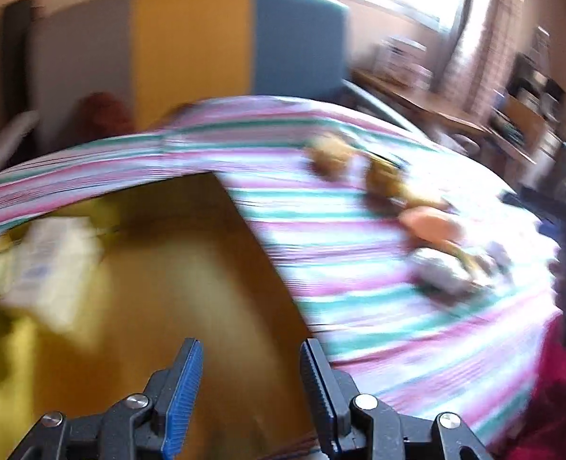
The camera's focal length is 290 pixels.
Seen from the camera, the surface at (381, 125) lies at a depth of 23.5 inches.
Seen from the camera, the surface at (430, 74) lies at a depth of 54.7 inches.
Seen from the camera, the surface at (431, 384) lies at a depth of 8.8 inches.
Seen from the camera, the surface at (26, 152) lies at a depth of 27.9 inches.
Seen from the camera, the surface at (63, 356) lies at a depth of 7.2 inches.
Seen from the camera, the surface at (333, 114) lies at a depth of 21.0 inches.
